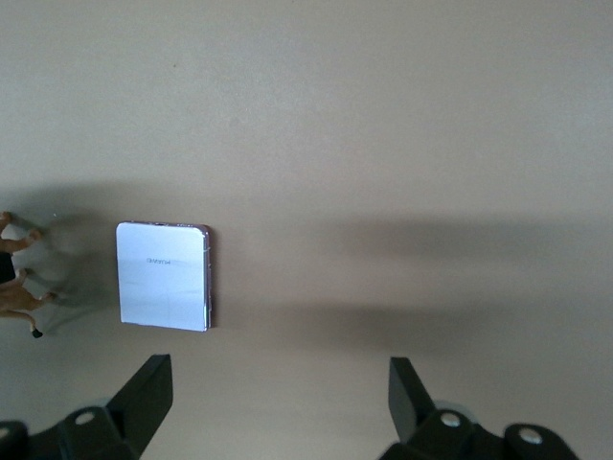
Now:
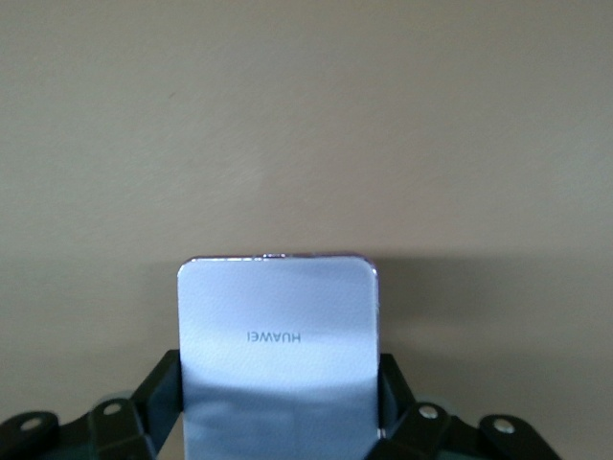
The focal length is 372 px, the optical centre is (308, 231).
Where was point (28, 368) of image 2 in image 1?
[98, 234]
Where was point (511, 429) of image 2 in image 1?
on the gripper
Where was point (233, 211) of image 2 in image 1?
[211, 140]
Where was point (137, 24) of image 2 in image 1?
[148, 18]
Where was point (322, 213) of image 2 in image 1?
[265, 141]
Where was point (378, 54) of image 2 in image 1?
[301, 34]
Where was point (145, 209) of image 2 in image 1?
[159, 139]
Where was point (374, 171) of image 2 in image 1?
[298, 114]
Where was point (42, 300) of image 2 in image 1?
[103, 194]
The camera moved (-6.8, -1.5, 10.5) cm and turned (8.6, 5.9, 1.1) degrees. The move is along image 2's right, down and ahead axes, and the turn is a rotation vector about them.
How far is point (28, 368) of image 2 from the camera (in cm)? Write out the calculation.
In image 1: (98, 234)
Lens distortion: small
Without the rotation = (98, 234) rotated by (-8.6, -5.9, -1.1) degrees = (41, 297)
Disparity in y = 297 - 368 = -71 px
Pixels from centre = 297 - 231 = 66 px
Depth = (focal length * move down - pixels from centre * move ahead) / disparity = (372 * (-1.5) - 66 * 10.5) / (-71) = (-558 - 693) / (-71) = -1251 / (-71) = 17.6 cm
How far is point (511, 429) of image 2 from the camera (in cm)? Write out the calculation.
In image 1: it moves with the camera, so can't triangulate
Depth: about 9.6 cm
